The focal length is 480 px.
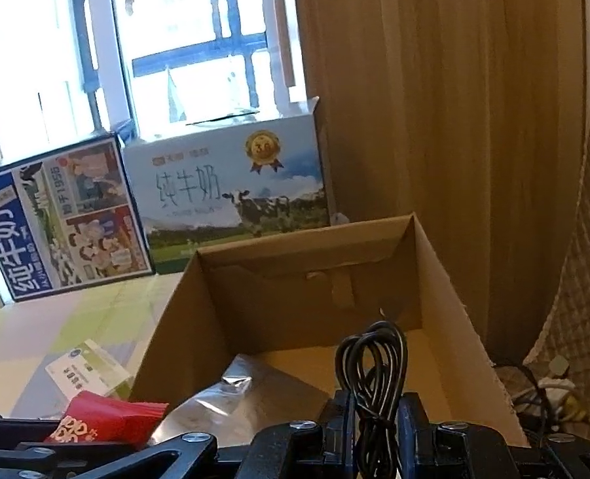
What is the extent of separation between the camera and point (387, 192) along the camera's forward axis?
2.683 ft

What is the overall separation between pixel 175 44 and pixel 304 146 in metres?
2.818

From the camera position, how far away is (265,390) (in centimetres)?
33.3

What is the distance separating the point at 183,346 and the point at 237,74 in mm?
3044

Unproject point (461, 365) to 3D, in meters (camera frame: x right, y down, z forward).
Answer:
(0.112, 0.085, 0.311)

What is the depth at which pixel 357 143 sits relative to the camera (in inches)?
30.76

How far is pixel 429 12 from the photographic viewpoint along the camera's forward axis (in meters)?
0.698

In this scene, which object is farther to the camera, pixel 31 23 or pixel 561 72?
pixel 31 23

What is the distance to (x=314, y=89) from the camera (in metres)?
0.743

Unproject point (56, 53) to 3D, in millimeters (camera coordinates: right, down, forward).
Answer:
(-1565, -1202, 2729)

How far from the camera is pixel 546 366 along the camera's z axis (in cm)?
80.7

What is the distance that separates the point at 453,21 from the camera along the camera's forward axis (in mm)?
706

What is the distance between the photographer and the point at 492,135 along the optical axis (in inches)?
30.97

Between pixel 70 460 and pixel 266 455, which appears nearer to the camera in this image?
pixel 266 455

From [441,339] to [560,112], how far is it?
0.616 meters

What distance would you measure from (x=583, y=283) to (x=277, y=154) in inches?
21.76

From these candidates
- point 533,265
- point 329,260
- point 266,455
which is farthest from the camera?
point 533,265

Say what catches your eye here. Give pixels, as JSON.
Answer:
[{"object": "coiled black cable", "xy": [374, 404]}]
